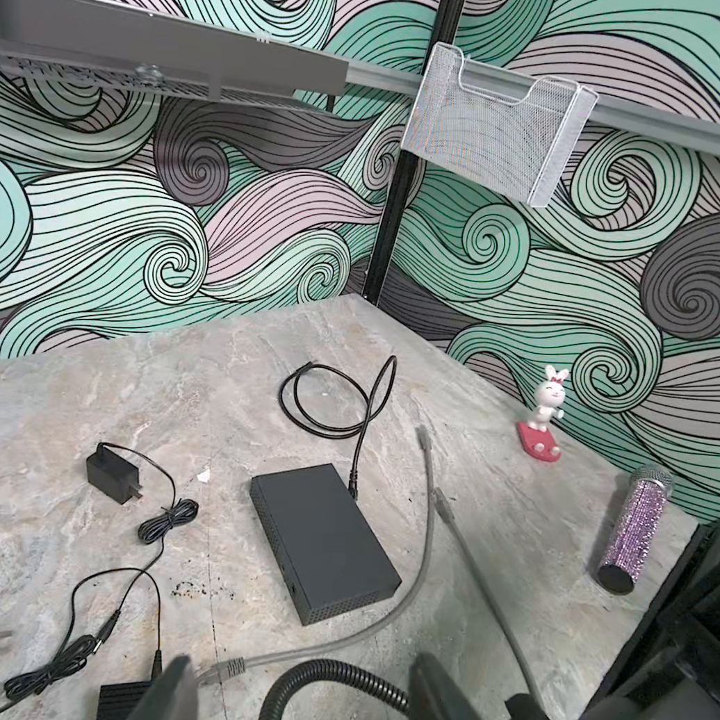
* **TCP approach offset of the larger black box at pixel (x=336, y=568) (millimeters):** 276
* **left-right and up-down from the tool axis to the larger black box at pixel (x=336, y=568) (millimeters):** 38 to the right / 246 down
